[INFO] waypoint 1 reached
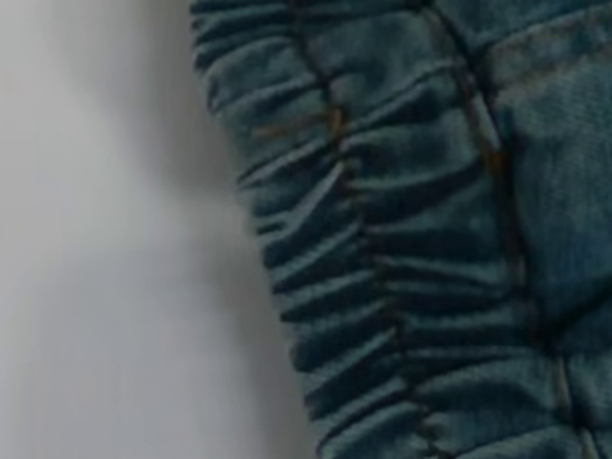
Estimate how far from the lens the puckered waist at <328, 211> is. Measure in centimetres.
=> It's about 22.2cm away.
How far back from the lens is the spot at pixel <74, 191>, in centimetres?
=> Depth: 22.6cm.
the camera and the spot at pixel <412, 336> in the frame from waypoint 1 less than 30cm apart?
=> yes
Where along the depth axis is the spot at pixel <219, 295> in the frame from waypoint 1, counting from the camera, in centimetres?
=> Maybe 22.4cm.
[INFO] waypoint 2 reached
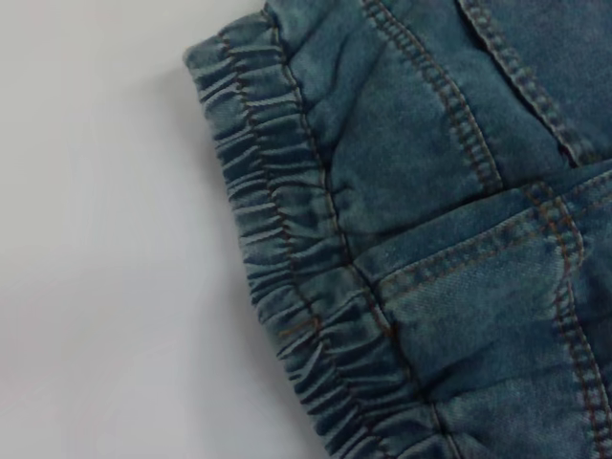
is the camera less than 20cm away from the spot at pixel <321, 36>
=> no
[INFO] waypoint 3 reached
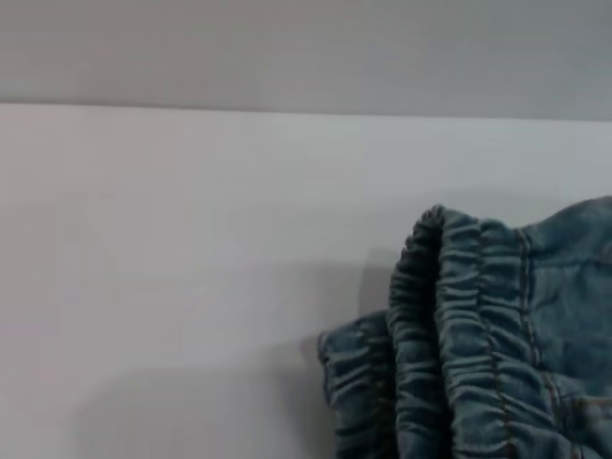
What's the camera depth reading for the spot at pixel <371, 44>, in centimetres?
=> The depth is 32.1cm.
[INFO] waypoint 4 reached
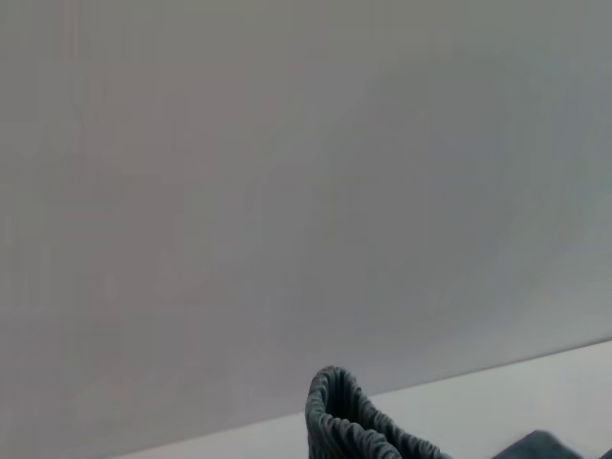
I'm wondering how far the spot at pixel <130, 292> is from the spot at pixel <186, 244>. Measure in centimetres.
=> The distance is about 4.6cm.
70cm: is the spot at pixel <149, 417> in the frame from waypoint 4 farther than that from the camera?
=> no
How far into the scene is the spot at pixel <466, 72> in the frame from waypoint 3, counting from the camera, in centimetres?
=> Maybe 34.8cm.
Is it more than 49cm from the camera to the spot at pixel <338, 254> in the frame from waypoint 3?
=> no
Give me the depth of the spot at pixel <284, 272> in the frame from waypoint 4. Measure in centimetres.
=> The spot at pixel <284, 272> in the frame from waypoint 4 sits about 41.8cm away.
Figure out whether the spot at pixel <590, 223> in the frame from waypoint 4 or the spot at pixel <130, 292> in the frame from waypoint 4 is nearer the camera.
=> The spot at pixel <130, 292> in the frame from waypoint 4, it seems.
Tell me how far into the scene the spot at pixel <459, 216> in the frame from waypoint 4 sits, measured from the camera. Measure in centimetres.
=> The depth is 48.3cm.
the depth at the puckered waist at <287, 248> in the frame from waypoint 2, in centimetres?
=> Approximately 25.2cm.
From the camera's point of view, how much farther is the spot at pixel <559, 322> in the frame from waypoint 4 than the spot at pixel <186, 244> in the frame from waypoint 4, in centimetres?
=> Looks like 28.0cm.
